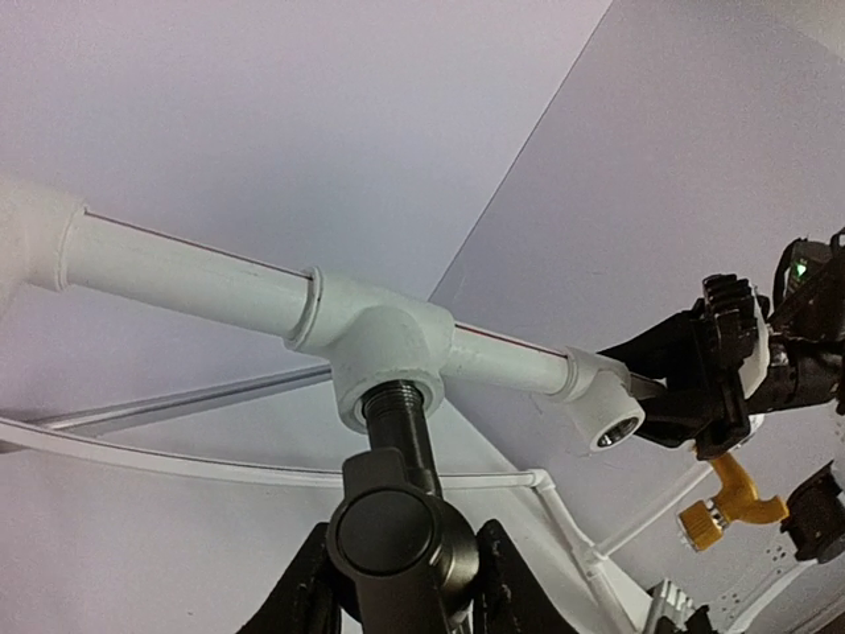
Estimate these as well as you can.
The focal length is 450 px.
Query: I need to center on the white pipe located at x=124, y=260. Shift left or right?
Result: Left.
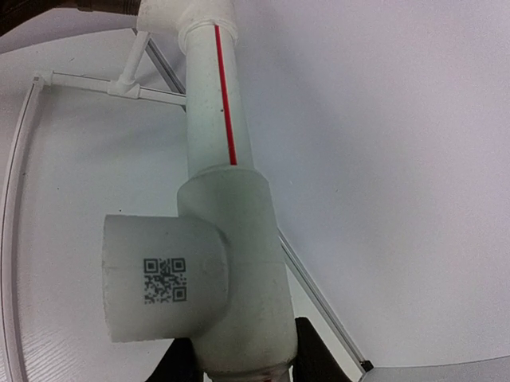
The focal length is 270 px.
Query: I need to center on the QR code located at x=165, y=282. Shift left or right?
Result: Left.
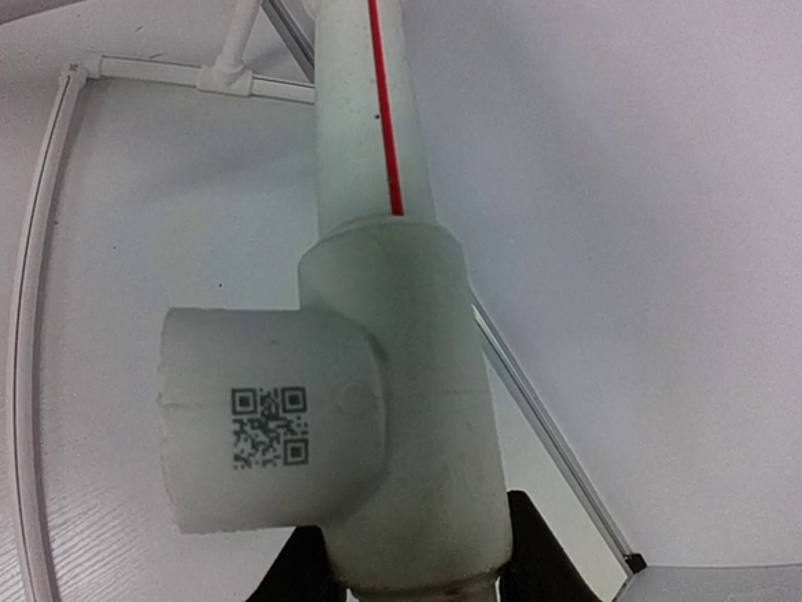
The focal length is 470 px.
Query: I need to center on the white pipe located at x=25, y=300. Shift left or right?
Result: Left.
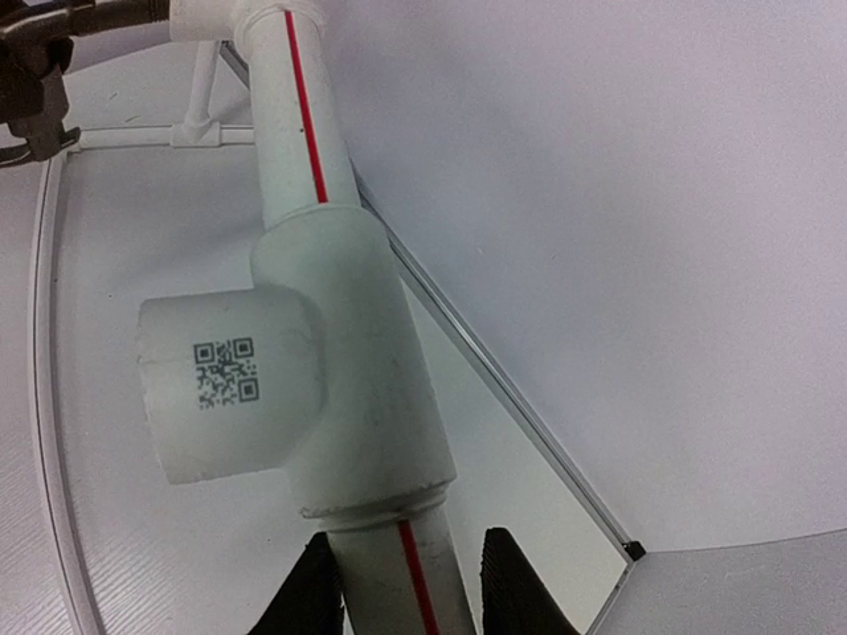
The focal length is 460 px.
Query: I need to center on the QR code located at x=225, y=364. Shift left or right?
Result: Left.
